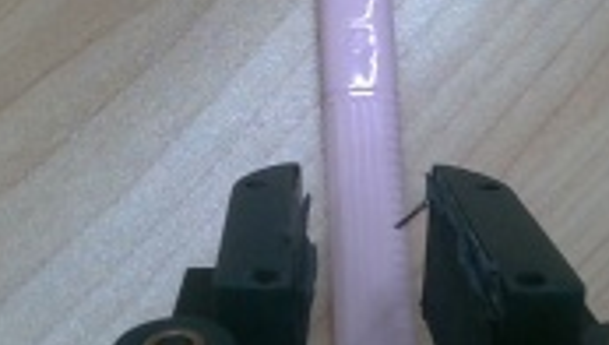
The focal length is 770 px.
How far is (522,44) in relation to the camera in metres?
0.139

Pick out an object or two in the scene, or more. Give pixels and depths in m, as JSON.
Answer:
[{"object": "slim pink plastic toothbrush", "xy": [364, 174], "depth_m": 0.132}]

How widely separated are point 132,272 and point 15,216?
0.022 meters

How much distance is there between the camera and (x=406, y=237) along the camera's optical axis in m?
0.132

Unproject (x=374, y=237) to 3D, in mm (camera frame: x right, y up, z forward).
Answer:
(12, -11, 129)

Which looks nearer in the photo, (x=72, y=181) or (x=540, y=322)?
(x=540, y=322)

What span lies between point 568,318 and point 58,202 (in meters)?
0.088

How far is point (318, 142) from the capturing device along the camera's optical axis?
13.5cm

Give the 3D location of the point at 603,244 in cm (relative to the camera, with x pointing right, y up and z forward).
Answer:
(5.1, -1.2, 13.0)

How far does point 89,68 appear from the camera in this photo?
0.451ft

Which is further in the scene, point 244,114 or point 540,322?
point 244,114

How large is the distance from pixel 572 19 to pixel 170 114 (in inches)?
2.92

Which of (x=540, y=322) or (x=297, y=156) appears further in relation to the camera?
(x=297, y=156)

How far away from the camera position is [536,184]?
0.132 metres

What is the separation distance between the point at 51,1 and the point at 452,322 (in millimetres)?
93

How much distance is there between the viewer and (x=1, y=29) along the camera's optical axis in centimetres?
13.9

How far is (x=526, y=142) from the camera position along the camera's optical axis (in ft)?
0.441

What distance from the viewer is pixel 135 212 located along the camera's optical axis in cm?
13.1
